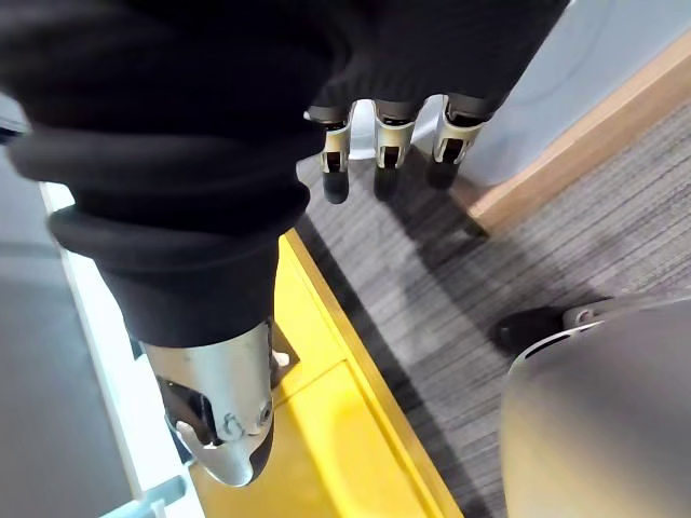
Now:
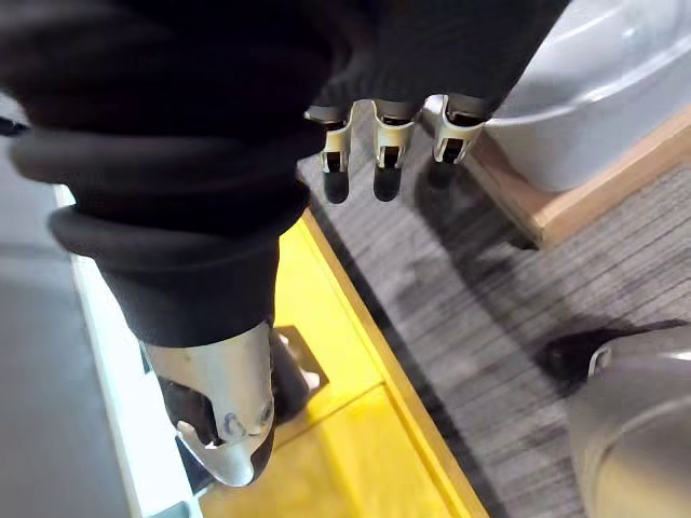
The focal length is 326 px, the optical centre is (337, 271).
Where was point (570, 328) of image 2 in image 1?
[519, 306]
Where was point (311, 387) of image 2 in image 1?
[281, 366]
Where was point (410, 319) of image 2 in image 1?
[380, 303]
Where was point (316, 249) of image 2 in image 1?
[286, 241]
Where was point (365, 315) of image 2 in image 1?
[332, 303]
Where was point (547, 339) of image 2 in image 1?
[499, 316]
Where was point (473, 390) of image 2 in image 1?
[435, 365]
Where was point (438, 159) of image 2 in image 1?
on the gripper
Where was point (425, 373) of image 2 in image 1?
[394, 352]
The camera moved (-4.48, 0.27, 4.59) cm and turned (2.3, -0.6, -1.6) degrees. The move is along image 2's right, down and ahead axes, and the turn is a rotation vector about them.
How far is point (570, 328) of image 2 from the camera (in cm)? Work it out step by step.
Same point in image 1: (519, 306)
Lens distortion: small
Corrected for the turn = (519, 306) rotated by (-2.3, 0.6, 1.6) degrees = (523, 325)
Disparity in x = 523 - 570 = -47 px
Pixels from centre = 523 - 337 = 186 px
Depth = (focal length × move right - pixels from centre × move ahead) / disparity = (326 × (-4.48) - 186 × 4.59) / (-47) = (-1460.48 - 853.74) / (-47) = -2314.22 / (-47) = 49.2 cm
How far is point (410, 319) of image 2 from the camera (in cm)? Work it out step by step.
Same point in image 1: (380, 303)
Lens distortion: small
Corrected for the turn = (380, 303) rotated by (-2.3, 0.6, 1.6) degrees = (383, 318)
Disparity in x = 383 - 410 = -27 px
Pixels from centre = 383 - 337 = 46 px
Depth = (focal length × move right - pixels from centre × move ahead) / disparity = (326 × (-4.48) - 46 × 4.59) / (-27) = (-1460.48 - 211.14) / (-27) = -1671.62 / (-27) = 61.9 cm
